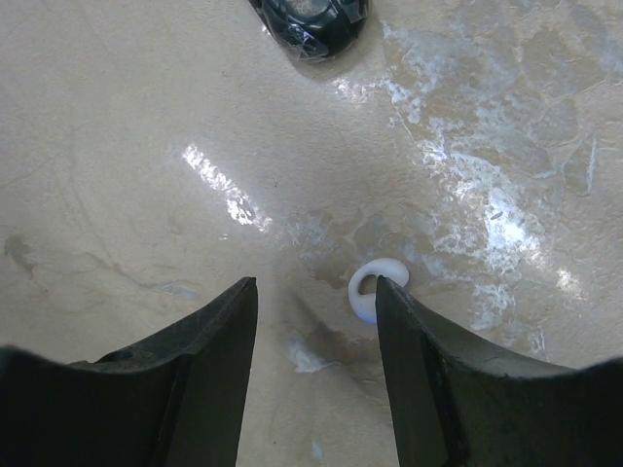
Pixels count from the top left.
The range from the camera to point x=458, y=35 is 5.8 inches.
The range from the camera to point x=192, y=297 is 7.2 inches.
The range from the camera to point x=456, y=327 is 3.7 inches.
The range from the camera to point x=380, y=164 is 6.3 inches.
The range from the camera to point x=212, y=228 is 7.0 inches.
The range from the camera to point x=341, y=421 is 6.9 inches.
